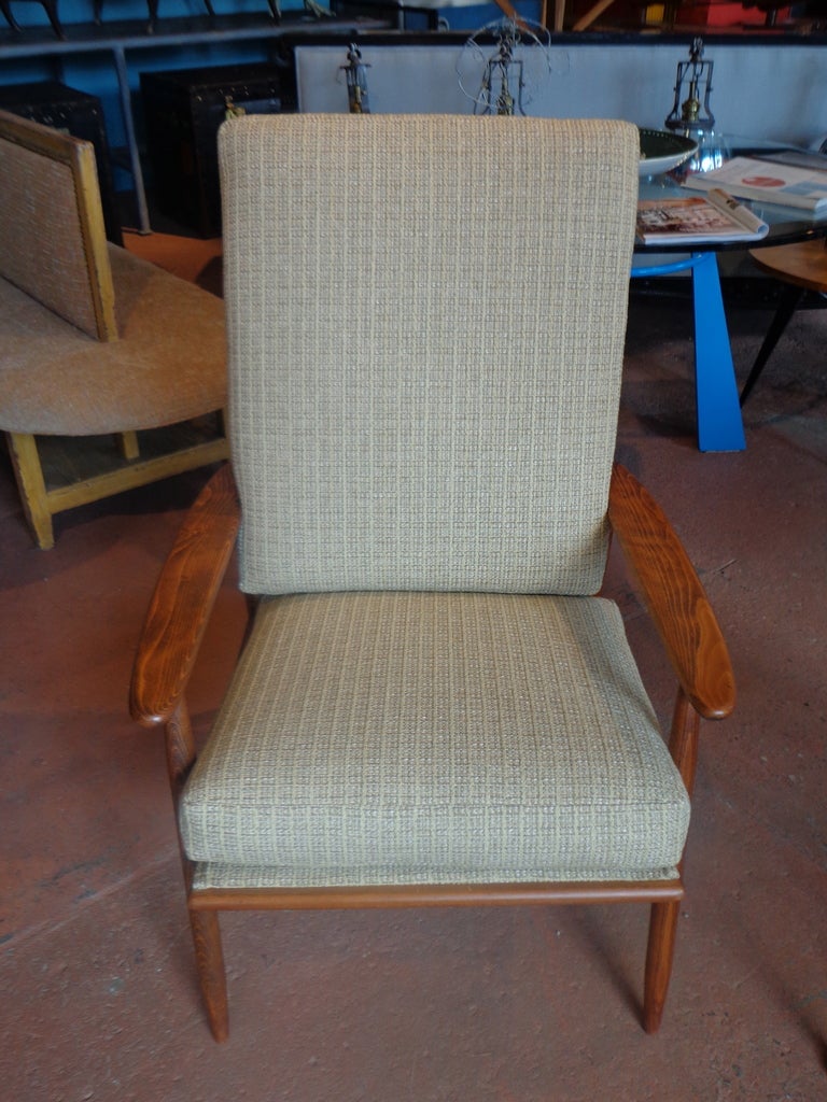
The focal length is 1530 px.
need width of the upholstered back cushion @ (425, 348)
0.56m.

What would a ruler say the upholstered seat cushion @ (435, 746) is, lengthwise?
0.60m.

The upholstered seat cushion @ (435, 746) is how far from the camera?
1.98m.

